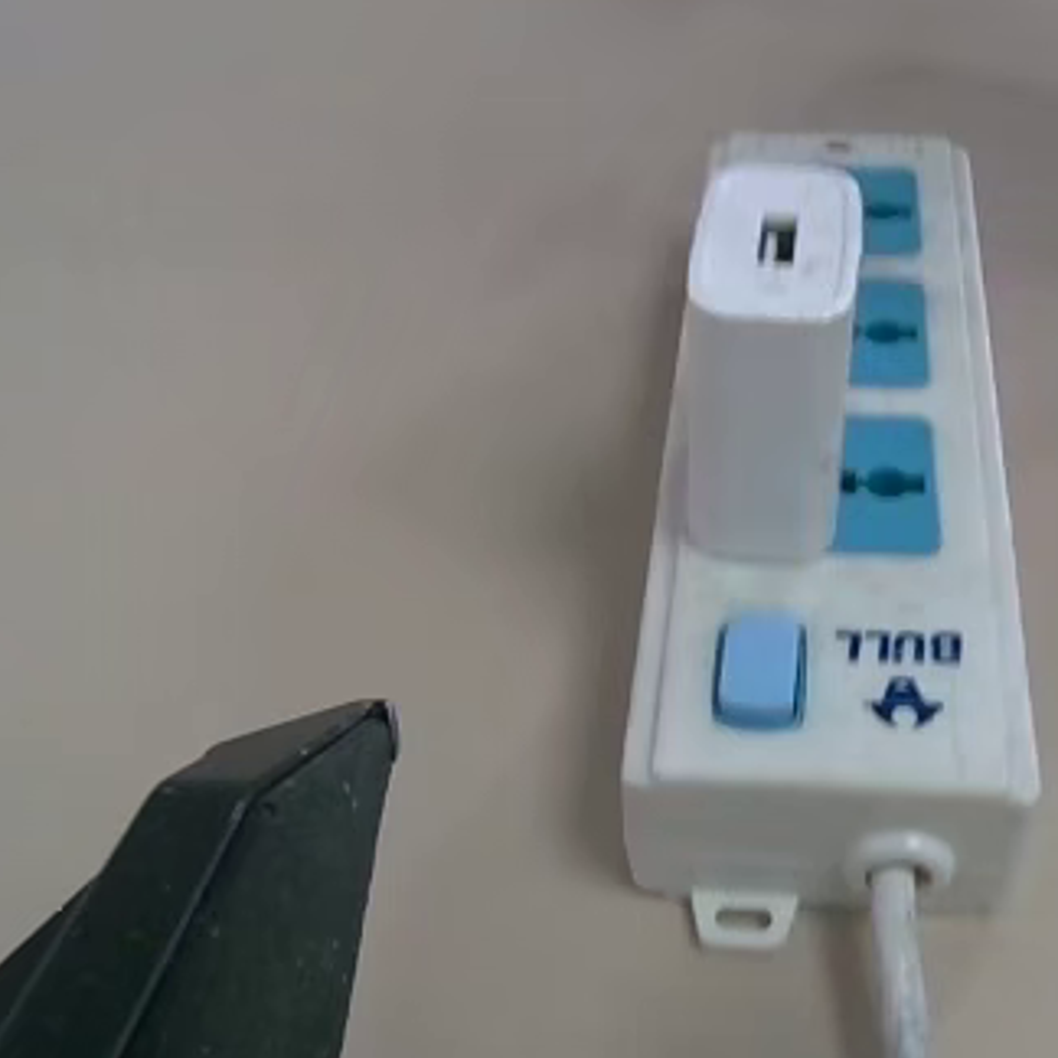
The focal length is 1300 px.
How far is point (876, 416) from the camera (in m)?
0.215
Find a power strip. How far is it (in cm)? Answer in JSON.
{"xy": [831, 729], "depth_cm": 17.6}
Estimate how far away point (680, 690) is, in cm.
18.0
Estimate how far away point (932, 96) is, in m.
0.349
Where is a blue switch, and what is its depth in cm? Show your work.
Pixel: (759, 697)
Opposite edges: (715, 667), (803, 674)
Span in pixels = sqrt((803 - 715)^2 + (674 - 667)^2) = 88 px
Actual span: about 1.2 cm
Distance = focal length * actual span / span in pixels = 1300 * 1.2 / 88 = 17.7 cm
